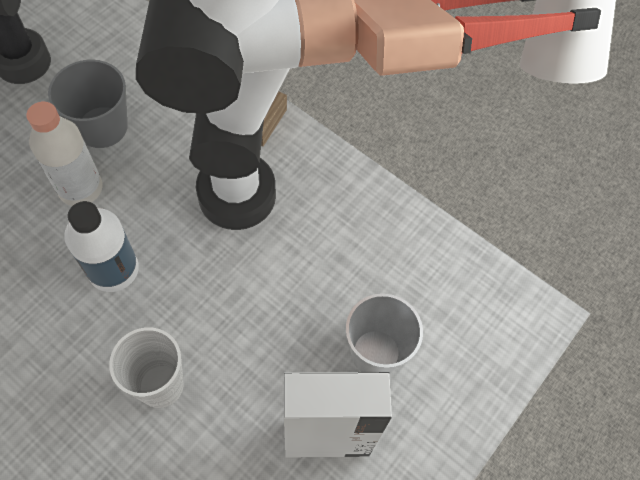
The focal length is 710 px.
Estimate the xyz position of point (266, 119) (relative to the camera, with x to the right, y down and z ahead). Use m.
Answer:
(-0.066, -0.150, 0.886)

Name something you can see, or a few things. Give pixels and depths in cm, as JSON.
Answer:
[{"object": "box", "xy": [335, 413], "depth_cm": 57.3}]

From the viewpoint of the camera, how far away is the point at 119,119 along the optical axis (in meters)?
0.860

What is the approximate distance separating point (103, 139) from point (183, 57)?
44.7 cm

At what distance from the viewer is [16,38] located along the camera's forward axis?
884mm

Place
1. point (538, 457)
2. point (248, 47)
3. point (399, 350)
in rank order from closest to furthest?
1. point (248, 47)
2. point (399, 350)
3. point (538, 457)

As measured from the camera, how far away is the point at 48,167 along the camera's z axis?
0.782 meters

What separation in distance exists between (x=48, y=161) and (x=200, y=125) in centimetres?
18.5

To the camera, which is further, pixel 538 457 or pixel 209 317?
pixel 538 457

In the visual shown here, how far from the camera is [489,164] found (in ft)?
6.456

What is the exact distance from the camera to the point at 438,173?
1949mm

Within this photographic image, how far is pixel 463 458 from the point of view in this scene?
745 mm

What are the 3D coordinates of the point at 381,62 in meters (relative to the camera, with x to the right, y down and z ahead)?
(0.041, -0.119, 0.477)

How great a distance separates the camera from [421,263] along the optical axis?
2.763 feet

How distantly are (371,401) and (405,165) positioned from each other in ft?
4.696

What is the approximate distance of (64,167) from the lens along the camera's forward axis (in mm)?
783

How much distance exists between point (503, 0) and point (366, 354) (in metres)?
0.393
